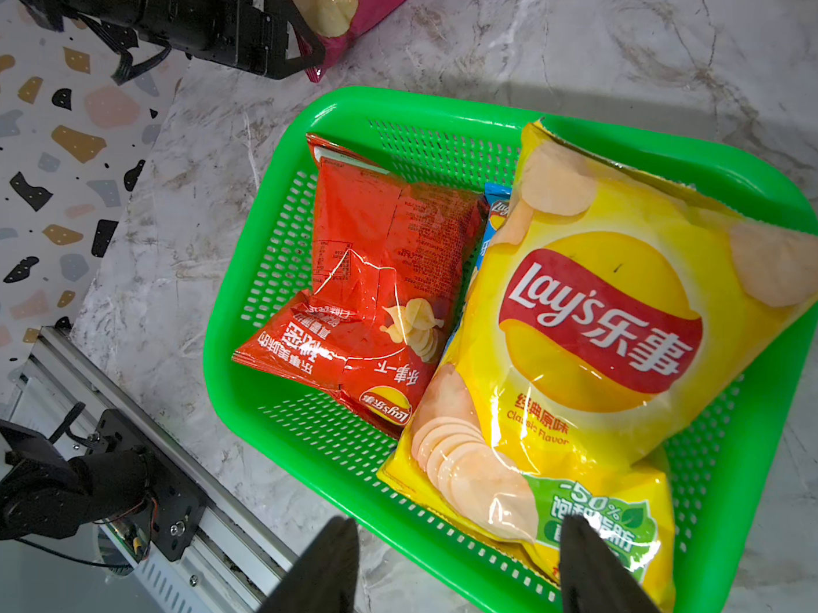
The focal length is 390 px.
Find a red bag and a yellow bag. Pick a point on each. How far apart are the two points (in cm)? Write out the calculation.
Red bag: pixel (356, 338), depth: about 29.6 cm
Yellow bag: pixel (635, 292), depth: about 16.3 cm
Gap across the image: about 15.3 cm
Depth gap = 29.6 - 16.3 = 13.3 cm
Distance = sqrt(gap across the image^2 + depth gap^2) = sqrt(15.3^2 + 13.3^2) = 20.3 cm
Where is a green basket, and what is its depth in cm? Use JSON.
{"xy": [449, 142], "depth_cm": 29.6}
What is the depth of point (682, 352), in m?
0.153
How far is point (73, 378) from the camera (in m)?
0.529
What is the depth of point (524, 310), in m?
0.178
